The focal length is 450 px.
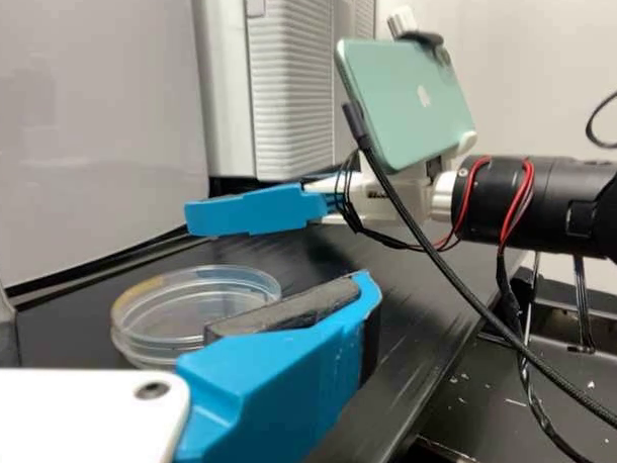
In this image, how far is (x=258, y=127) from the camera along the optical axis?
22.69 inches

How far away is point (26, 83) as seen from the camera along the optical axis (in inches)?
14.65

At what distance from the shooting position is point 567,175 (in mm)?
243

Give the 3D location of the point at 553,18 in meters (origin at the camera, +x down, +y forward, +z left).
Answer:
(-0.295, 0.630, -0.339)

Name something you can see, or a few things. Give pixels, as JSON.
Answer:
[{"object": "dish", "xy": [169, 304]}]

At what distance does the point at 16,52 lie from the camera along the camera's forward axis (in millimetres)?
359

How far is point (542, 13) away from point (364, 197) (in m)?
0.51

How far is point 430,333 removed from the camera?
0.26 m

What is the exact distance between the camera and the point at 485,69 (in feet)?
2.28

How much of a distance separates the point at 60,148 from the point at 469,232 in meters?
0.35

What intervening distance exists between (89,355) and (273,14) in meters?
0.42

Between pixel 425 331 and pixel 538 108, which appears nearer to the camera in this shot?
pixel 425 331

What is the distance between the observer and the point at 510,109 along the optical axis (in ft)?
2.27

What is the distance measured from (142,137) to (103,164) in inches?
2.11

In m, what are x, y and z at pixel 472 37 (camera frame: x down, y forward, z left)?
(-0.294, 0.693, -0.250)

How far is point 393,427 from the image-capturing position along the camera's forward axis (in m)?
0.19

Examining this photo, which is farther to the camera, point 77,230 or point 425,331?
point 77,230

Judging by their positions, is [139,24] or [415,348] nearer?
[415,348]
